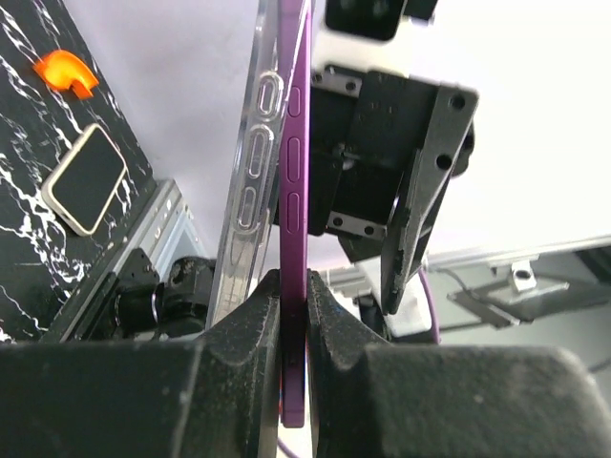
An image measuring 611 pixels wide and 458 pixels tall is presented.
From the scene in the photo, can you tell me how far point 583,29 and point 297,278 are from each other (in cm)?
64.1

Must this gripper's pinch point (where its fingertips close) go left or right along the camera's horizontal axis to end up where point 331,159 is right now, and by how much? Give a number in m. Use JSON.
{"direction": "right", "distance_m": 0.021}

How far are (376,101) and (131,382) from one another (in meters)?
0.20

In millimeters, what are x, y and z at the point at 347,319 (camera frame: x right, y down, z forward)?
(12, 22, 93)

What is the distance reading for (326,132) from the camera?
22.3 centimetres

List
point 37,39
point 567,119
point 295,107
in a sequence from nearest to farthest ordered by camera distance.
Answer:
point 295,107 < point 37,39 < point 567,119

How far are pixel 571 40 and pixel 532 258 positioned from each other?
408mm

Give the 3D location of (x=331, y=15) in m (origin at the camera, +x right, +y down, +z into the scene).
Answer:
(0.018, -0.119, 0.204)

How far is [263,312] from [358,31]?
17.8 centimetres

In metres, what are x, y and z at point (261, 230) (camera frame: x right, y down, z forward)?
(-0.012, -0.001, 0.123)

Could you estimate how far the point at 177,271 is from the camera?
17.74 inches

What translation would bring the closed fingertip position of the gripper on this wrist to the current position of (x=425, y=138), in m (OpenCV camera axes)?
(0.067, -0.066, 0.041)

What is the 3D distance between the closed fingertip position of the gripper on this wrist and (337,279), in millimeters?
664

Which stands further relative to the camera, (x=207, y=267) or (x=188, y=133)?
(x=188, y=133)

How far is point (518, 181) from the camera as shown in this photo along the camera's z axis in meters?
0.69

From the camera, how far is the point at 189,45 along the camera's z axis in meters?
0.54

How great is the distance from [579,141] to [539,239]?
0.677 feet

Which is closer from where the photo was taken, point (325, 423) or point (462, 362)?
point (462, 362)

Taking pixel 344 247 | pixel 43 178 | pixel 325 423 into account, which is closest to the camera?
pixel 325 423

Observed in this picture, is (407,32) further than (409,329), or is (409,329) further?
(409,329)

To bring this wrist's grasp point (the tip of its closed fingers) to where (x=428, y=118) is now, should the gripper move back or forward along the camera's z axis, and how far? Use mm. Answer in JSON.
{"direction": "forward", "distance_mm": 51}

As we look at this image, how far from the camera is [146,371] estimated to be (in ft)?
0.10

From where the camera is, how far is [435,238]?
0.78 m

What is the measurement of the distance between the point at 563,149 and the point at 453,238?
0.810 feet

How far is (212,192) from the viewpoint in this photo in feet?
2.34

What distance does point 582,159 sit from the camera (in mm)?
653

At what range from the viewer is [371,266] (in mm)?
381
